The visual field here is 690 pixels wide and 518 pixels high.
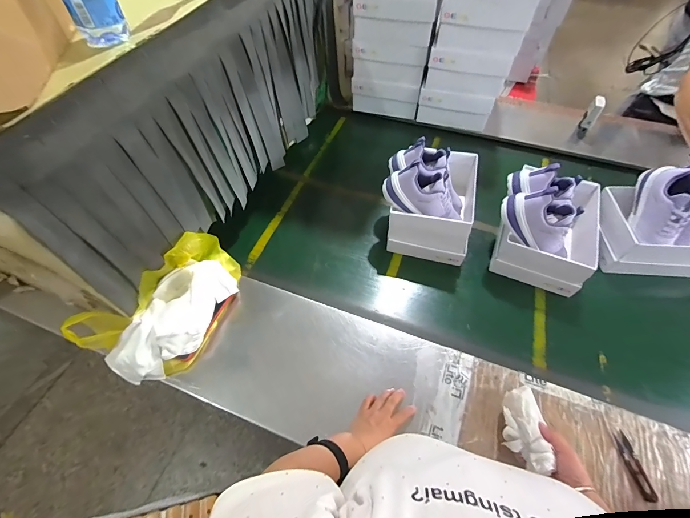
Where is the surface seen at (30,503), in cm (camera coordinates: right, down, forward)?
(-111.8, 86.9, 116.2)

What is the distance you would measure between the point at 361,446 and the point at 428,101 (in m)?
1.040

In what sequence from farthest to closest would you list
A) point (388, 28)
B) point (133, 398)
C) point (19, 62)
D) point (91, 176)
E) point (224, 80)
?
point (133, 398)
point (388, 28)
point (224, 80)
point (91, 176)
point (19, 62)

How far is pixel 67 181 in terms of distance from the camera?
17.56 inches

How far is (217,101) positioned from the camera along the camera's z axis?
2.193ft

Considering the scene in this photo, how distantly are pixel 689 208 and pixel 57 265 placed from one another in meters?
1.232

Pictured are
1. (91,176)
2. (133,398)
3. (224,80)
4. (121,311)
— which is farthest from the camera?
(133,398)

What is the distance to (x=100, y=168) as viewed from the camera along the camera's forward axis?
0.479 metres

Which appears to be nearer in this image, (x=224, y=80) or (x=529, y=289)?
(x=224, y=80)

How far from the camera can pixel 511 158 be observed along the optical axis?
3.604 feet

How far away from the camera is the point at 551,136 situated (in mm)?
1176

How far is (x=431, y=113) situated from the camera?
1.123 metres

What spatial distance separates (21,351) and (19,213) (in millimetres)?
1489

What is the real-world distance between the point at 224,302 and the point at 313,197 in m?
0.619

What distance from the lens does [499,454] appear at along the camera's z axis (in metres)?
0.562

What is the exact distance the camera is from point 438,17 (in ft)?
2.981

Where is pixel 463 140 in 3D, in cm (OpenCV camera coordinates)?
(41.9, -41.7, 115.2)

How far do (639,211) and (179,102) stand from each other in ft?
3.483

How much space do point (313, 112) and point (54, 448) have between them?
1.566 m

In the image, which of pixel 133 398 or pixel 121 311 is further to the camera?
pixel 133 398

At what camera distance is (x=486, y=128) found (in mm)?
1162

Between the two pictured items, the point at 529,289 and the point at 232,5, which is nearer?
the point at 232,5

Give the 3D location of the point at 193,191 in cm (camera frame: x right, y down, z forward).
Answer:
(-31.1, -13.9, 67.4)
